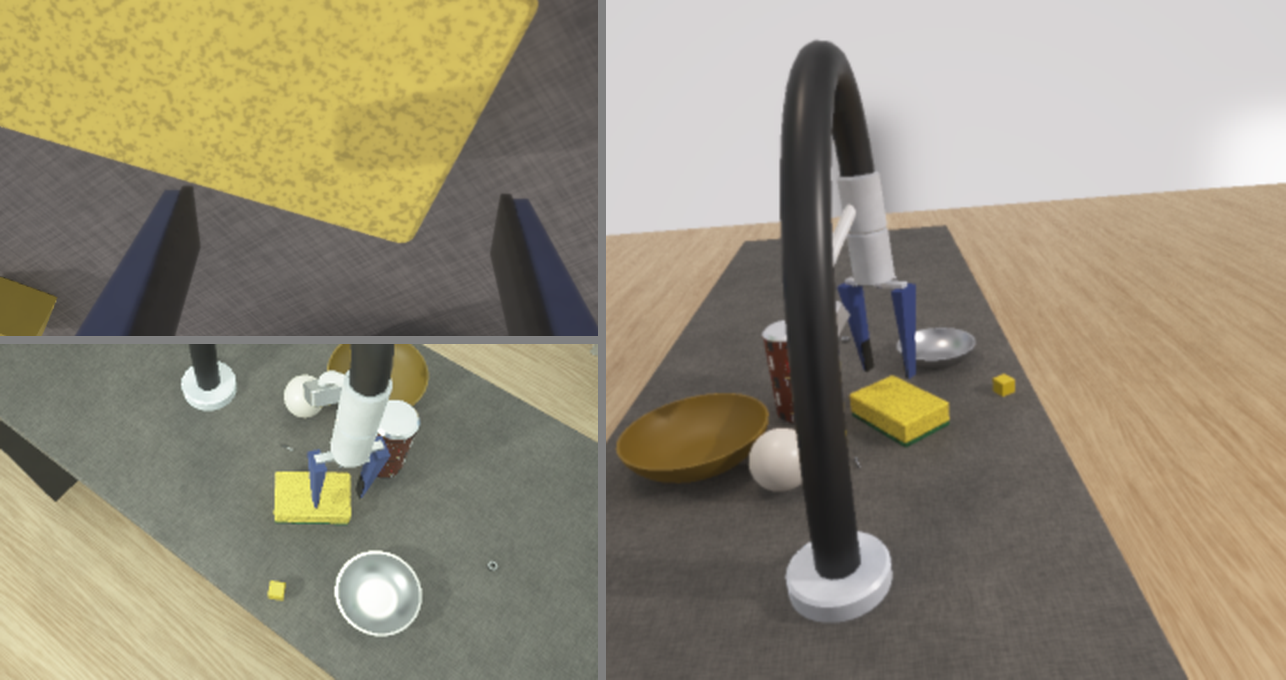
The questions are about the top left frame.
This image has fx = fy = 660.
Input: Compute the distance along the gripper's forward axis from the finger tips to the cube @ <5, 325>.
Output: Looks like 0.040 m.
Input: Operator check: the cube @ <5, 325> left or right of TCP?
Output: Easy: left.
Input: In the gripper's own coordinates, how far up or down is the cube @ <5, 325> from its approach axis?
Output: Jog 0.083 m down.
